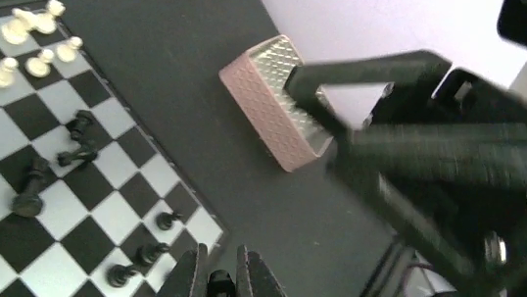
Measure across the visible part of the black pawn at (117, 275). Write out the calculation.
Actual span: about 1.8 cm
Endpoints: (107, 275), (133, 275)
Span in pixels = 133 - 107 = 26 px
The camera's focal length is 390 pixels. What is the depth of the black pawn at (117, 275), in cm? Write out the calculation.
Distance = focal length * actual span / span in pixels = 390 * 1.8 / 26 = 27.0 cm
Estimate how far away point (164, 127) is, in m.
0.396
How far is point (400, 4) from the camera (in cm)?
68.1
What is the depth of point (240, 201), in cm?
43.0
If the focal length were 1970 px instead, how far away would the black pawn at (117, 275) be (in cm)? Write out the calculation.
Distance = focal length * actual span / span in pixels = 1970 * 1.8 / 26 = 136.4 cm
